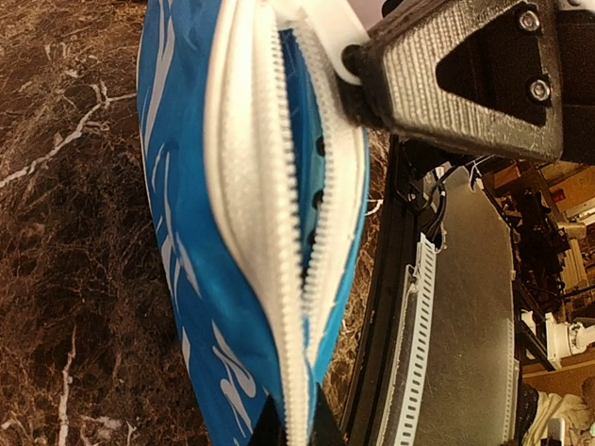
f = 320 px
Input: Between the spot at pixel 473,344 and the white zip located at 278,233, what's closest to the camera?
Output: The white zip located at 278,233
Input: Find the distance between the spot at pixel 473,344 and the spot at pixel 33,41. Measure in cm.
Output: 71.1 centimeters
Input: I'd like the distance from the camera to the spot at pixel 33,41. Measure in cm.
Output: 20.3 centimeters
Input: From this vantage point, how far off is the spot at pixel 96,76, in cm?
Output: 23.8 centimeters
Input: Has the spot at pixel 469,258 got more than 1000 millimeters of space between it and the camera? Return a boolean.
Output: False
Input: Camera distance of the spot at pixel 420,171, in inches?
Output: 19.3 inches
